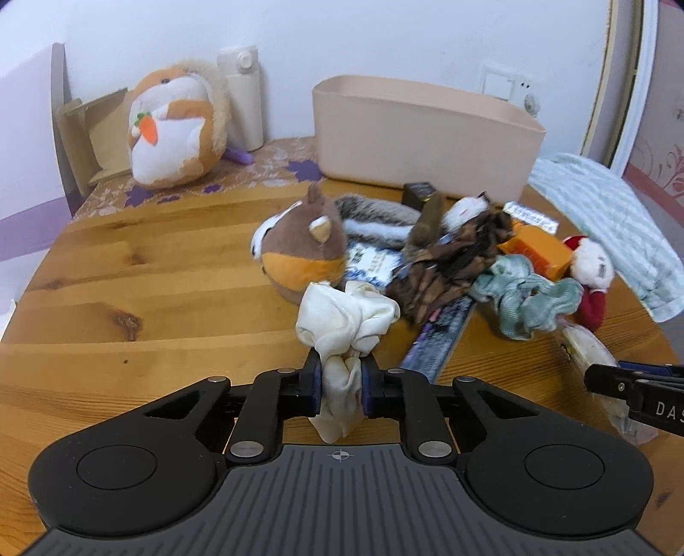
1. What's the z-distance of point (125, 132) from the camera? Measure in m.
0.408 meters
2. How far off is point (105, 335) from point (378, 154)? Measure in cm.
33.9 centimeters
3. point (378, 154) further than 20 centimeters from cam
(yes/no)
yes
